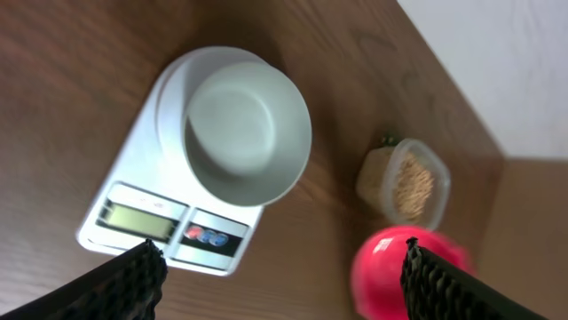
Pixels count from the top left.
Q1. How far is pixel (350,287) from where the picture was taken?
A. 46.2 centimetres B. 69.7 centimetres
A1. A. 46.2 centimetres

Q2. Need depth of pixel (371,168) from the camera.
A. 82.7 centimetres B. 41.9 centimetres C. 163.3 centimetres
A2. B. 41.9 centimetres

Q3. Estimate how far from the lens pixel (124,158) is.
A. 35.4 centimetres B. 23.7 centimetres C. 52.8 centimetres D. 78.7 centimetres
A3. B. 23.7 centimetres

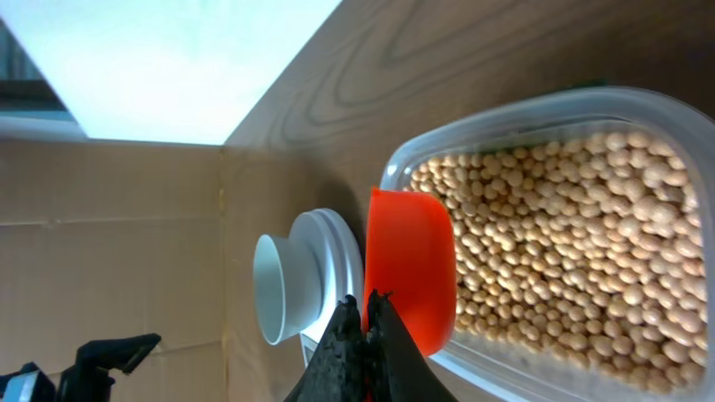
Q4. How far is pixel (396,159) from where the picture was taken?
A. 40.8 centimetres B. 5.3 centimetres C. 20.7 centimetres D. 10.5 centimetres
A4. C. 20.7 centimetres

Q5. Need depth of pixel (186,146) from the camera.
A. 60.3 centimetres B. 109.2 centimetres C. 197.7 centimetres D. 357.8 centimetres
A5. B. 109.2 centimetres

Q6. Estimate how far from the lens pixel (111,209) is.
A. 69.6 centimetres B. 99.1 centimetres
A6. B. 99.1 centimetres

